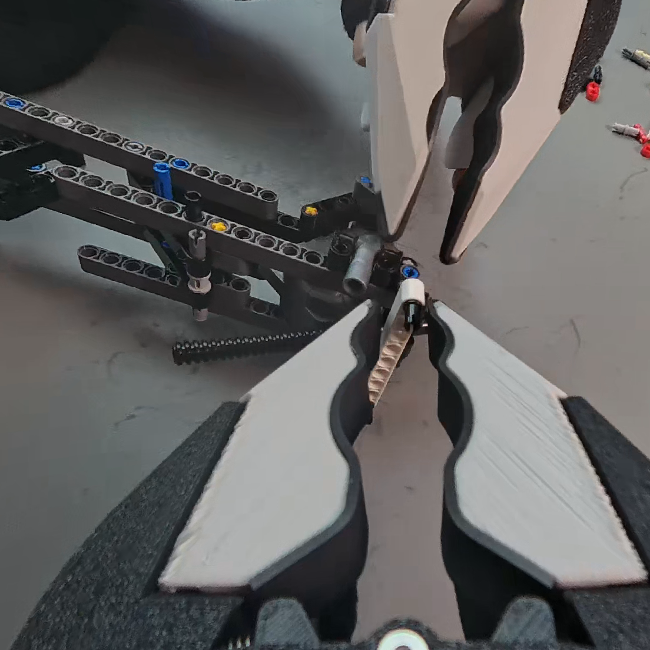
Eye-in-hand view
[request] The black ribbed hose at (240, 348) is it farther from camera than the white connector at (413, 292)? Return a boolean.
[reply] True
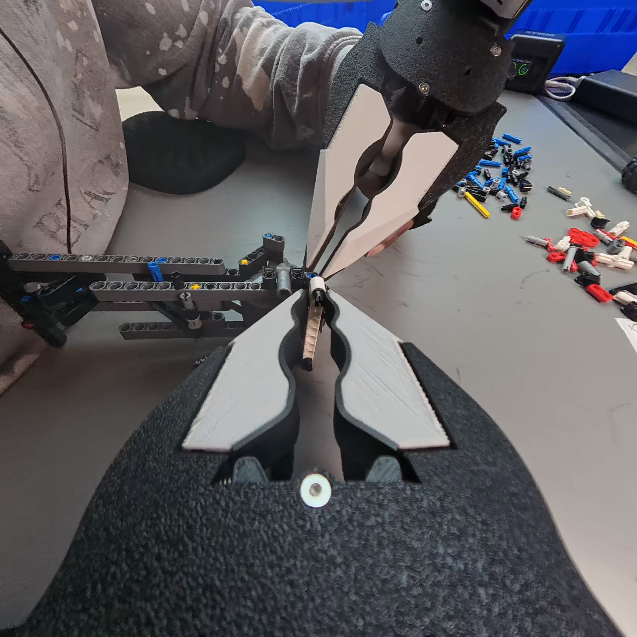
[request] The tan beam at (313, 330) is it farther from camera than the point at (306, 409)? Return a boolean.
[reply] False
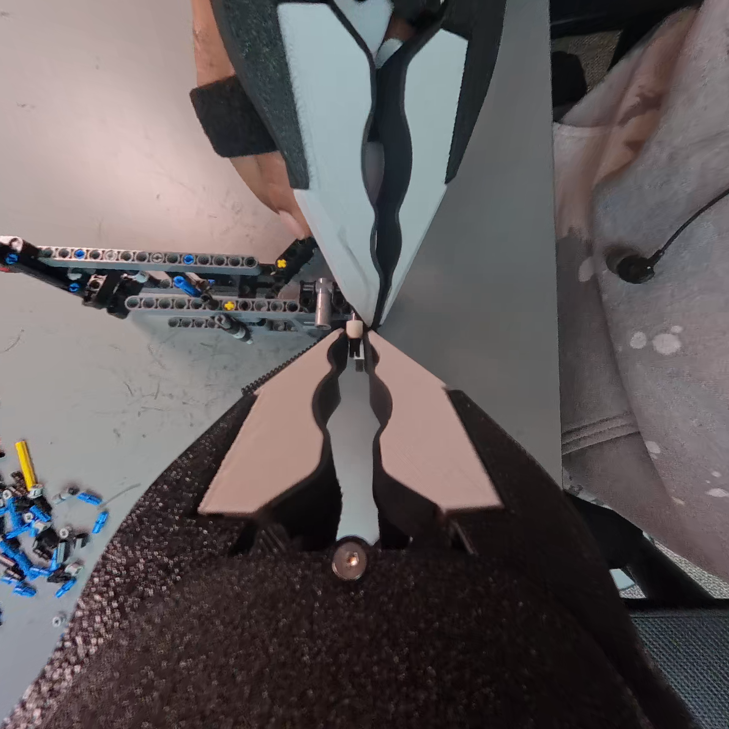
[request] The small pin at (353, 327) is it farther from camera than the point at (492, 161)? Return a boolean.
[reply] False
